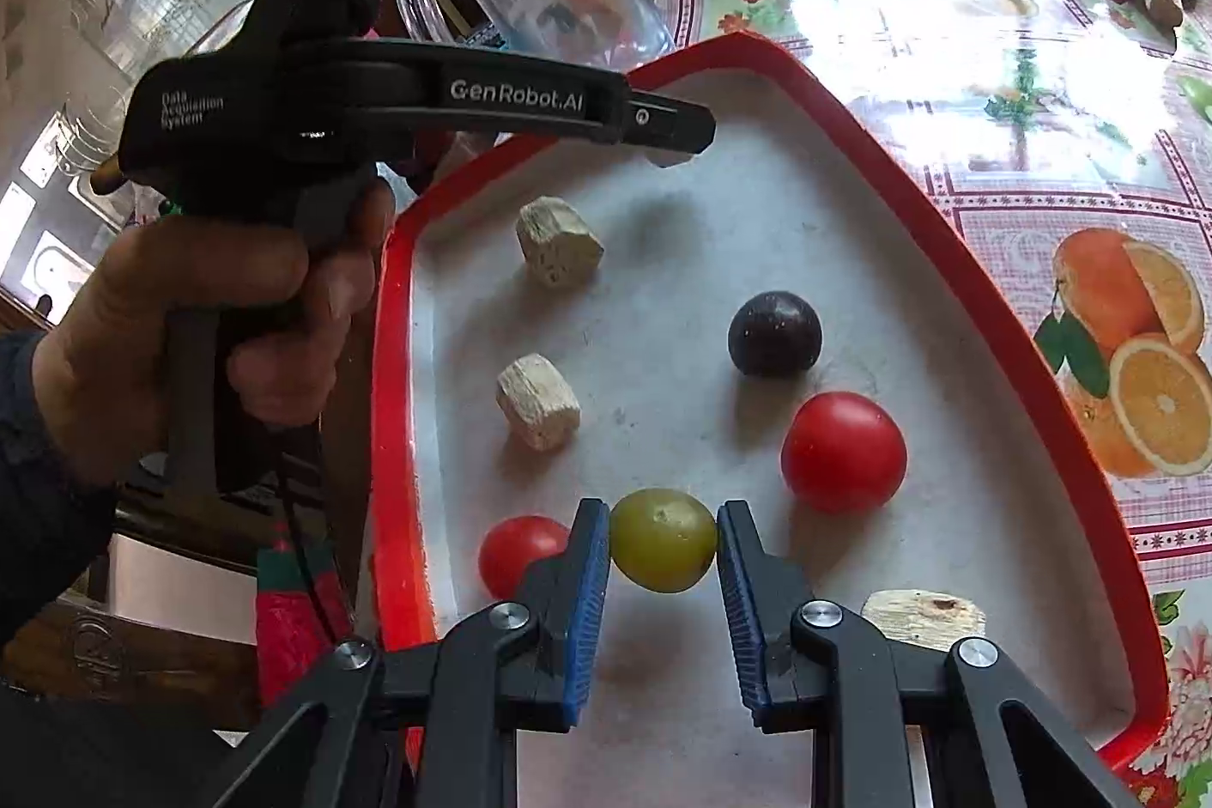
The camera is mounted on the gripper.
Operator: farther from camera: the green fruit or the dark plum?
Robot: The dark plum.
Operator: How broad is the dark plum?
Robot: Approximately 1.1 inches.
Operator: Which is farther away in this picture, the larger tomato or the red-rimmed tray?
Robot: The red-rimmed tray.
